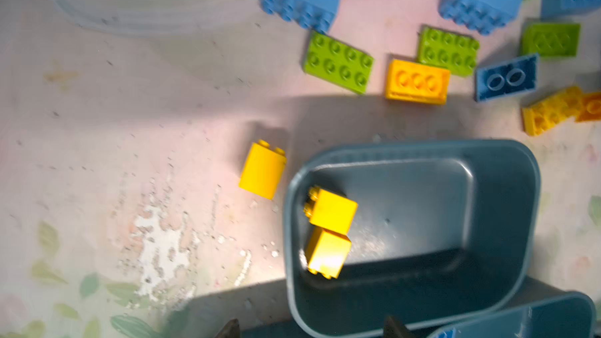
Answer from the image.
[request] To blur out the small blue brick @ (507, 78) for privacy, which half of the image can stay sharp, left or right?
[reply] left
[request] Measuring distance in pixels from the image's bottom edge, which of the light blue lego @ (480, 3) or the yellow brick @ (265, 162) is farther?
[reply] the light blue lego
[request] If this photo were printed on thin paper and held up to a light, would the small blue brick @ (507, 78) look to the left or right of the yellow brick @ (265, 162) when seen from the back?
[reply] left
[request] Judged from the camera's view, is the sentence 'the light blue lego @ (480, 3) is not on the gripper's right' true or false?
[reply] false
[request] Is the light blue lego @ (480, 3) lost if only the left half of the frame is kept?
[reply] yes
